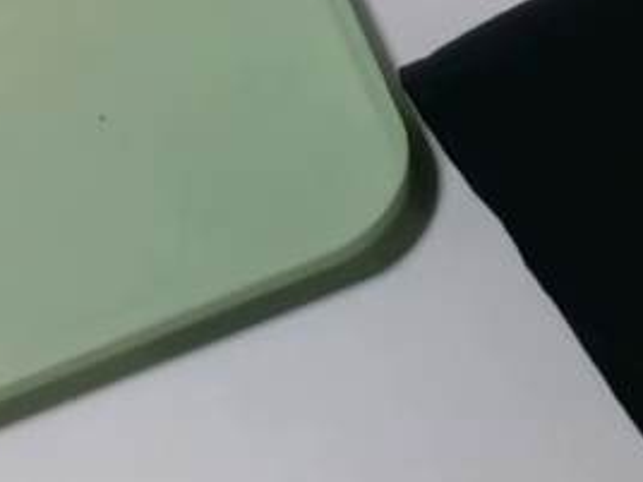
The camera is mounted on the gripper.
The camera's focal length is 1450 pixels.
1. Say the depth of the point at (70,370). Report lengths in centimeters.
Approx. 41.3 cm.
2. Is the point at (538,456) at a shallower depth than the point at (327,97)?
Yes.
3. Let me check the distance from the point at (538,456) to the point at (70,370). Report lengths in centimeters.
Approx. 13.3 cm.
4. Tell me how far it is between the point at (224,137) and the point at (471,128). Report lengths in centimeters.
Approx. 7.7 cm.
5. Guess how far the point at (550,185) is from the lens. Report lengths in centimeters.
Approx. 40.5 cm.
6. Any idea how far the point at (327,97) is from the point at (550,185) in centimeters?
Approx. 7.8 cm.
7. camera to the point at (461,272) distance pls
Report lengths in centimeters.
Approx. 40.4 cm.
